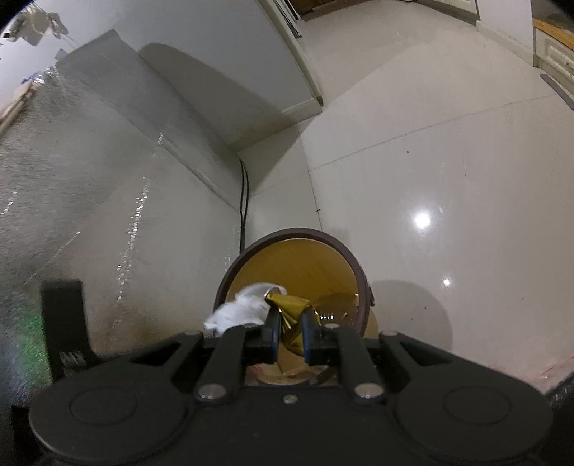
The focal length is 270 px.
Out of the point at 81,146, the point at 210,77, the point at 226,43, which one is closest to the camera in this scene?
the point at 81,146

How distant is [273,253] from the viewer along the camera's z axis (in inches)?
17.96

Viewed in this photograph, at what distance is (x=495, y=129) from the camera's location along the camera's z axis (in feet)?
1.917

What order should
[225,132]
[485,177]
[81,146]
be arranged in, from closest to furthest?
1. [81,146]
2. [485,177]
3. [225,132]

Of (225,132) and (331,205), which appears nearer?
(331,205)

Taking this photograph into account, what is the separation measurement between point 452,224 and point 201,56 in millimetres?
923

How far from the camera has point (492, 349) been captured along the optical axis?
39.9 centimetres

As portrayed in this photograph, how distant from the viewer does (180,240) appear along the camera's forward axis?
0.553 m

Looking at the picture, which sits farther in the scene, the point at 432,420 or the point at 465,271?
the point at 465,271

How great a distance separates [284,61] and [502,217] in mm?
837

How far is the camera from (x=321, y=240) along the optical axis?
1.271 feet

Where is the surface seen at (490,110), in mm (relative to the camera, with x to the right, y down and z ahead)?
(659, -460, 615)

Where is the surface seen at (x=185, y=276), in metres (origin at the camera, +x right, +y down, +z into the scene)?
(-0.228, 0.060, 0.535)

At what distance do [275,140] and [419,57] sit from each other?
2.604 ft

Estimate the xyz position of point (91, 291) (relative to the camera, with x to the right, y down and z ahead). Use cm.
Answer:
(-31.0, 6.6, 32.2)

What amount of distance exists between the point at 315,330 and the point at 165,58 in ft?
3.242

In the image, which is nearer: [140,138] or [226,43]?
[140,138]

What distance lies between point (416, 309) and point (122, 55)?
1.008 metres

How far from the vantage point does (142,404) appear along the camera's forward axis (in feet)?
0.149

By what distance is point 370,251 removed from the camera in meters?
0.628

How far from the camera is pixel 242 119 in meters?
0.939

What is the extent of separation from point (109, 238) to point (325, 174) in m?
0.629

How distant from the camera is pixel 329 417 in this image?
0.048 m
